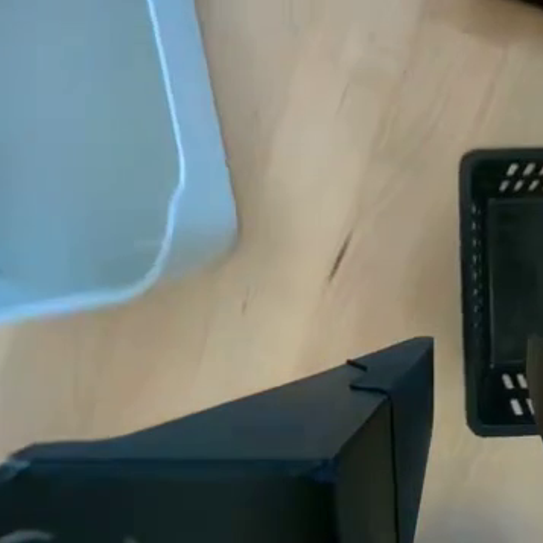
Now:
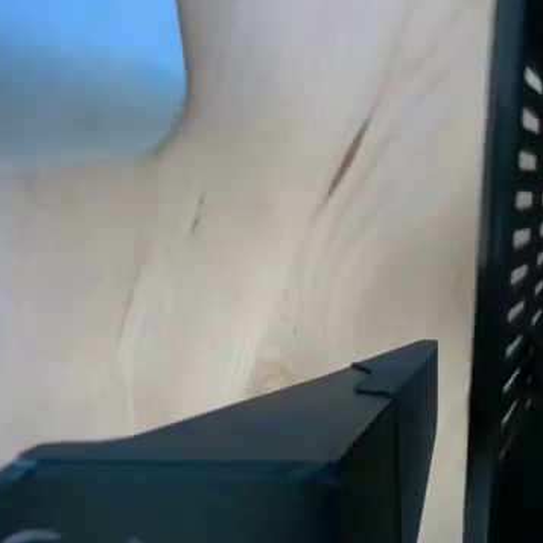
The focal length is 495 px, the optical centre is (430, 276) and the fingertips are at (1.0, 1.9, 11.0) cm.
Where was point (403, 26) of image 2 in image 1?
[366, 183]
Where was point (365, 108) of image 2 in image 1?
[349, 225]
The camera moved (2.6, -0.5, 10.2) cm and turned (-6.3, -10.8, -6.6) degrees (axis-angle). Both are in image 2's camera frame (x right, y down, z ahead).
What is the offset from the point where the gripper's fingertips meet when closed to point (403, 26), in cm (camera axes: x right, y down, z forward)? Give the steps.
Match in image 1: (366, 183)
Lens distortion: small
Without the rotation = (366, 183) rotated by (6.3, 10.8, 6.6) degrees = (474, 124)
Parallax in y = 124 - 26 = 98 px
Pixels from centre = 124 - 276 = -152 px
Depth = (focal length · move down - pixels from centre · move ahead) / parallax = (495 · (-0.5) - (-152) · 10.2) / 98 = (-247.5 - (-1550.4)) / 98 = 1302.9 / 98 = 13.3 cm
Right of the camera = (x - centre x) · depth / focal length = (403 - 430) · 13.3 / 495 = -0.7 cm
Down from the camera = (y - centre y) · depth / focal length = (26 - 276) · 13.3 / 495 = -6.7 cm
From the fingertips = (right, down, depth) - fingertips = (-0.7, -6.7, 13.3) - (1.0, 1.9, 11.0) = (-1.7, -8.6, 2.3) cm
Between the fingers? no
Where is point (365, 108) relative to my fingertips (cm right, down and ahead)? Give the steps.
Match in image 1: (349, 225)
Lens distortion: small
Without the rotation = (349, 225) rotated by (6.3, 10.8, 6.6) degrees = (452, 166)
Parallax in x = 452 - 365 = 87 px
Pixels from centre = 452 - 430 = 22 px
Depth = (focal length · move right - pixels from centre · move ahead) / parallax = (495 · 2.6 - 22 · 10.2) / 87 = (1287 - 224.4) / 87 = 1062.6 / 87 = 12.2 cm
Right of the camera = (x - centre x) · depth / focal length = (365 - 430) · 12.2 / 495 = -1.6 cm
Down from the camera = (y - centre y) · depth / focal length = (108 - 276) · 12.2 / 495 = -4.1 cm
From the fingertips = (right, down, depth) - fingertips = (-1.6, -4.1, 12.2) - (1.0, 1.9, 11.0) = (-2.6, -6.0, 1.2) cm
Between the fingers? no
